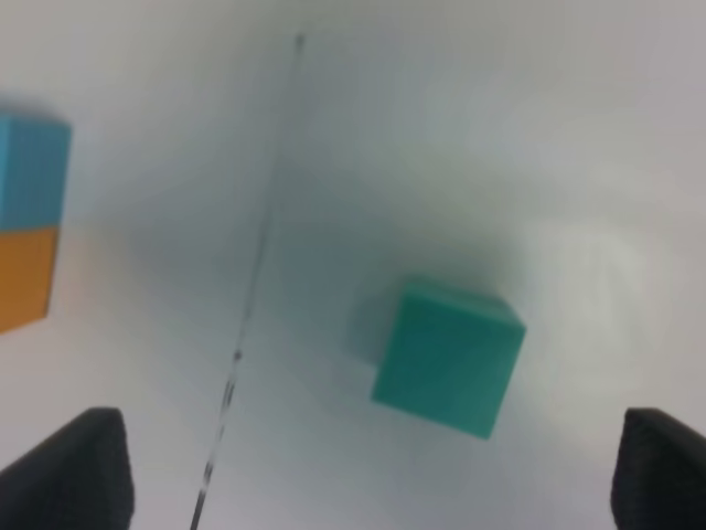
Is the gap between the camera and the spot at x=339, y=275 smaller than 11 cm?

No

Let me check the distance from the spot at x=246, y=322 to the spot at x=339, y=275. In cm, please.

Roughly 4.3 cm

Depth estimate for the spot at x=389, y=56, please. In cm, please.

Roughly 25.0 cm

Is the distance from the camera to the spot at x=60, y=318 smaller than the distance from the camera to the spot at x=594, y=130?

No

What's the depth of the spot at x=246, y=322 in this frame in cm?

Roughly 27.3 cm

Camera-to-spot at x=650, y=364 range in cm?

Roughly 25.5 cm

